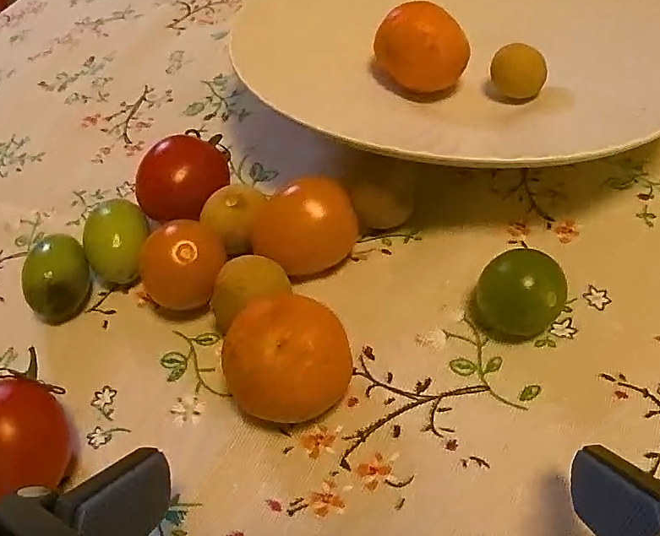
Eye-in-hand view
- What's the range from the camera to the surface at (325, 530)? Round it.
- Depth: 16 centimetres.
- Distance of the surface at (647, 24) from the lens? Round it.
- Roughly 25 centimetres.
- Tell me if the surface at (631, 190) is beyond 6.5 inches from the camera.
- Yes
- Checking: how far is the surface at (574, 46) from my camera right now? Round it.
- I'd estimate 27 centimetres.
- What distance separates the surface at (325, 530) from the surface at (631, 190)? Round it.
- roughly 17 centimetres
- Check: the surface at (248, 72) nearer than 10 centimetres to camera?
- No
